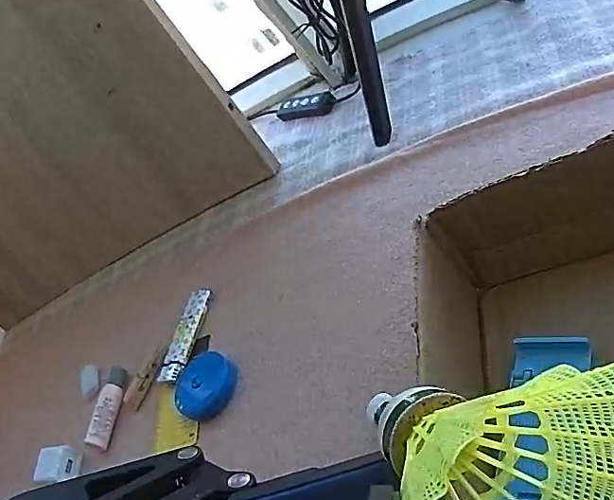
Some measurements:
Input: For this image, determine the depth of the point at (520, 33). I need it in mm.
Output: Approx. 441 millimetres.
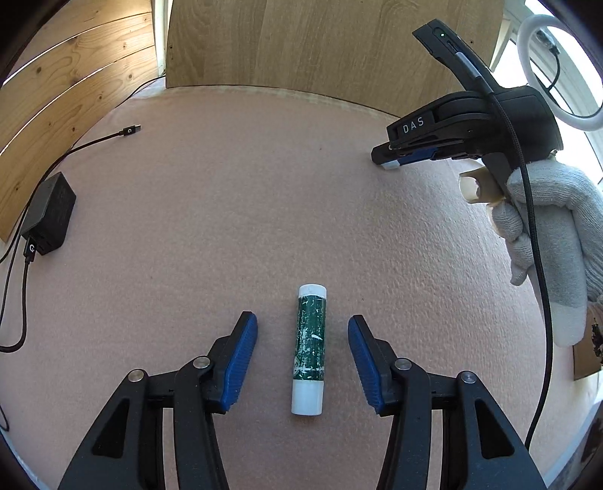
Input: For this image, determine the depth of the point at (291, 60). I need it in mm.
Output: Approx. 262 millimetres.
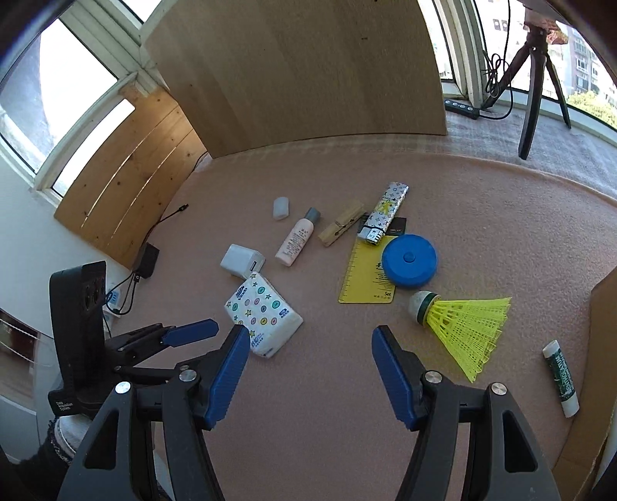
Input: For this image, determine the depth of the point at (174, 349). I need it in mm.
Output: Approx. 290 millimetres.
